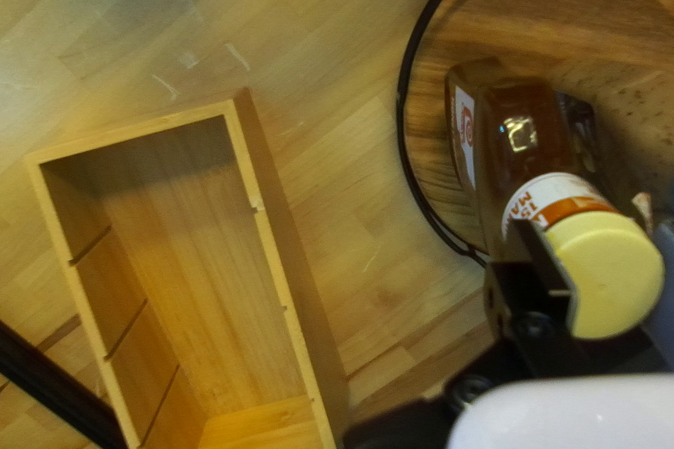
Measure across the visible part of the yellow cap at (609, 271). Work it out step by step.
Actual size ≈ 3.5 cm
Endpoints: (594, 211), (625, 331)
Size in pixels = √((625 − 594)² + (331 − 211)²) = 124 px
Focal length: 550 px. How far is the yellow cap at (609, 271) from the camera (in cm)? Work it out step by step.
Depth = focal length × actual size / size in pixels = 550 × 3.5 / 124 = 15.5 cm
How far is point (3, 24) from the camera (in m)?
0.339
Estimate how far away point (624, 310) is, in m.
0.155
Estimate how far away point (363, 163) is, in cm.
39.0
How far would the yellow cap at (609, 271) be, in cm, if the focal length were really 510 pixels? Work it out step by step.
Depth = focal length × actual size / size in pixels = 510 × 3.5 / 124 = 14.4 cm
